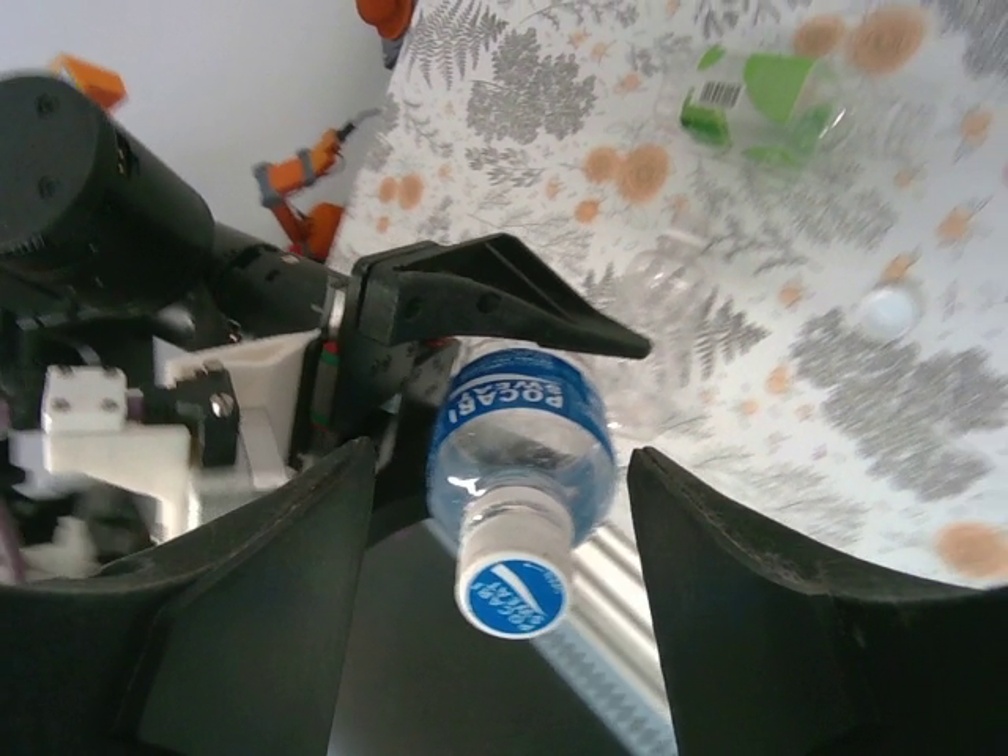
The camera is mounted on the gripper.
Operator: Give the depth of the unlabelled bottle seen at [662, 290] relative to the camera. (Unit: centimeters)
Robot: 47.5 cm
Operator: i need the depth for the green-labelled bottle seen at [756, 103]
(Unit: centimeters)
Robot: 37.4 cm
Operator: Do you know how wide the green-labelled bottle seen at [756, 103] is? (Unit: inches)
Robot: 2.9 in
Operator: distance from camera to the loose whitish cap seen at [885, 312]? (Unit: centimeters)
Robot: 37.6 cm
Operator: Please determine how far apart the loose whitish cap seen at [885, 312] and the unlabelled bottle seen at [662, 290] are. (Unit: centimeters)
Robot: 15.2 cm
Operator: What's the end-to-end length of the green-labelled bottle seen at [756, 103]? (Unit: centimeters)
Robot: 10.5 cm
